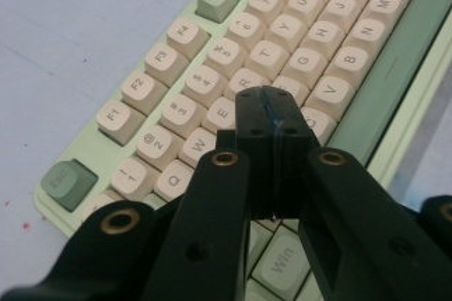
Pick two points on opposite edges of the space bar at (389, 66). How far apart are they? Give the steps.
Actual size ≈ 1.7 cm
Edge pixels: (377, 59), (411, 78)
Size in pixels = √((411 - 377)² + (78 - 59)²) = 39 px
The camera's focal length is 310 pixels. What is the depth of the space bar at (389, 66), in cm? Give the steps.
Depth = focal length · actual size / size in pixels = 310 · 1.7 / 39 = 13.5 cm
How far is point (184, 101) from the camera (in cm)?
14.5
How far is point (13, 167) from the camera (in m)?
0.20
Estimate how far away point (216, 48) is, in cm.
15.5
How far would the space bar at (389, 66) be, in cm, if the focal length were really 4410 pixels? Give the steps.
Depth = focal length · actual size / size in pixels = 4410 · 1.7 / 39 = 192.2 cm
